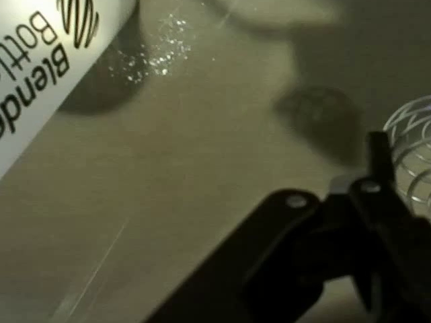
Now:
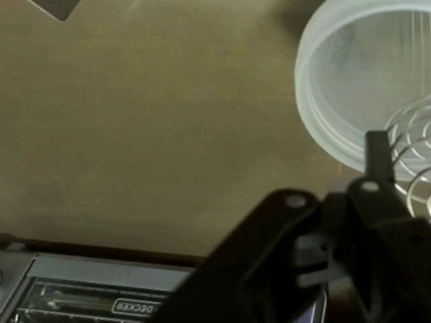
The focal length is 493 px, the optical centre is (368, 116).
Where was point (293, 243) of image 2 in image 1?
on the gripper
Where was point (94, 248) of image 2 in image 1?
out of view
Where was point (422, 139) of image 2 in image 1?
moved
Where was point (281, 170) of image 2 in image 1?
out of view
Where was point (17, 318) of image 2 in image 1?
out of view
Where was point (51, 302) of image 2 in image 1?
out of view
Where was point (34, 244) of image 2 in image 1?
out of view
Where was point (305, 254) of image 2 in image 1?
on the gripper
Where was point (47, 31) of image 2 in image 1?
out of view
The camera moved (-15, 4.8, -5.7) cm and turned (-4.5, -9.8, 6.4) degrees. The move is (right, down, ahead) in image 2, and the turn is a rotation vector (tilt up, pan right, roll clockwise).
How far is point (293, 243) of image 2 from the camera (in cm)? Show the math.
Match in image 1: it moves with the camera, so can't triangulate
Estimated depth ≈ 10.8 cm
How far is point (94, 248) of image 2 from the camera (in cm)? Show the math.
Match in image 1: out of view, so can't triangulate
Estimated depth ≈ 65.3 cm
